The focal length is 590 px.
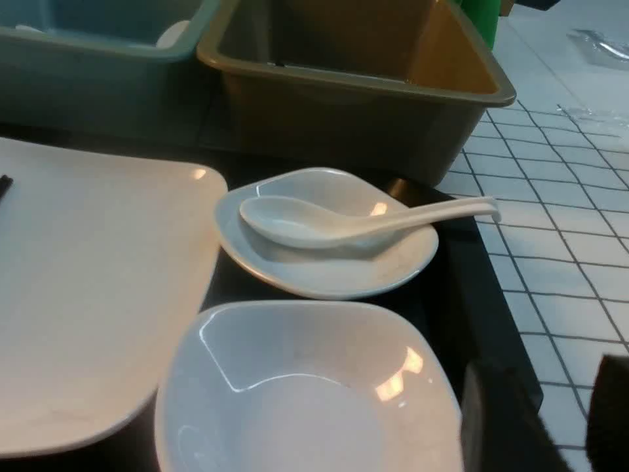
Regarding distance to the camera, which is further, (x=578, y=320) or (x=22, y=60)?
(x=22, y=60)

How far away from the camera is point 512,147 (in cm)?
52.3

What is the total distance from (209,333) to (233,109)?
7.00 inches

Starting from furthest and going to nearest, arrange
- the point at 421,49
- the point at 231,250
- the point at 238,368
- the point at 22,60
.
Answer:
the point at 421,49 > the point at 22,60 > the point at 231,250 > the point at 238,368

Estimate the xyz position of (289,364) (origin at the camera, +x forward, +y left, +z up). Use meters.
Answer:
(0.289, 0.012, -0.063)

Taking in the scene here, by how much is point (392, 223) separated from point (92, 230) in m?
0.18

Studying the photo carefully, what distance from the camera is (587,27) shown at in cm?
93.2

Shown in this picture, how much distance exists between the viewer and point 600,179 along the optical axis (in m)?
0.49

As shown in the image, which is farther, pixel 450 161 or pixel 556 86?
pixel 556 86

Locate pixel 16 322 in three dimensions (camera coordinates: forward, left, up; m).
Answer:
(0.297, 0.145, -0.042)

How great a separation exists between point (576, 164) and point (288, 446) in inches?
14.92

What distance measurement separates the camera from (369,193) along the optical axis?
1.223ft

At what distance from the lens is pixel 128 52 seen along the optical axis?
0.40m

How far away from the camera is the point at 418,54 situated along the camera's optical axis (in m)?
0.62

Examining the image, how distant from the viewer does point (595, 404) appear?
100 mm

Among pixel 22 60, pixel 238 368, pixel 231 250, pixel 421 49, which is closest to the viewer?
pixel 238 368

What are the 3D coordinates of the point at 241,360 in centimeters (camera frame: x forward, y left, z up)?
(28.0, 3.4, -5.9)

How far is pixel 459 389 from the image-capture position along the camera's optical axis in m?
0.27

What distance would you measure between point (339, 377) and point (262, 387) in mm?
37

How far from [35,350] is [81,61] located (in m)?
0.21

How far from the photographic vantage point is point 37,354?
0.28 metres

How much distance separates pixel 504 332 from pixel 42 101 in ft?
1.15

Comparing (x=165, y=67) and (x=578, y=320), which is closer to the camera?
(x=578, y=320)
